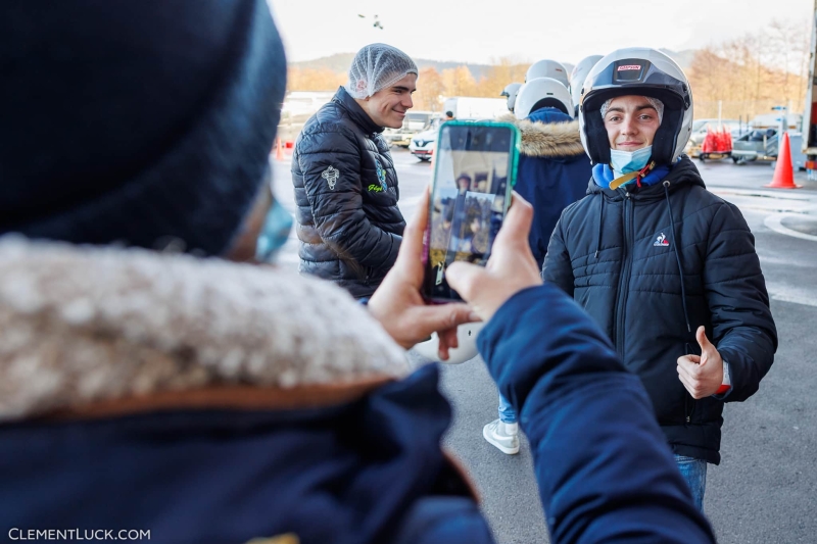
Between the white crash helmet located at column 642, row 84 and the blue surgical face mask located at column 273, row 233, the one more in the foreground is the blue surgical face mask.
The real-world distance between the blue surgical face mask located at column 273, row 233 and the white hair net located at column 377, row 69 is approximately 1.79 meters.
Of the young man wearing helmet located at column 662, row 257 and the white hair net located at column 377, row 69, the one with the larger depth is the white hair net.
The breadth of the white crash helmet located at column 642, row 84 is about 0.27 meters.
